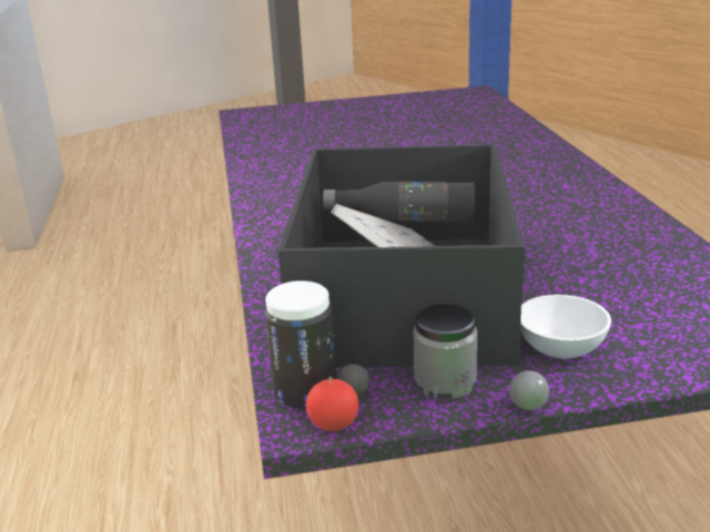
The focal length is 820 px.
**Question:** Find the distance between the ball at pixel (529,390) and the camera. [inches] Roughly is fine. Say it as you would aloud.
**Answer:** Thirty-seven inches

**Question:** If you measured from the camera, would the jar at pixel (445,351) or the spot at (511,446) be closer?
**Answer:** The jar at pixel (445,351)

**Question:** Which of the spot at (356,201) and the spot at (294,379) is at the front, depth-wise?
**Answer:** The spot at (294,379)

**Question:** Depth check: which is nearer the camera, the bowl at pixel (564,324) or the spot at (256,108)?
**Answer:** The bowl at pixel (564,324)

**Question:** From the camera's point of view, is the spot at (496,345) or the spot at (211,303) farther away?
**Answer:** The spot at (211,303)

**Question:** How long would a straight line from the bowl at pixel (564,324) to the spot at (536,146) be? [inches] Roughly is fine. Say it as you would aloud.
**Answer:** Thirty-two inches

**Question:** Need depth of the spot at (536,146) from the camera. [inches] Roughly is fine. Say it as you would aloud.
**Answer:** Seventy-three inches

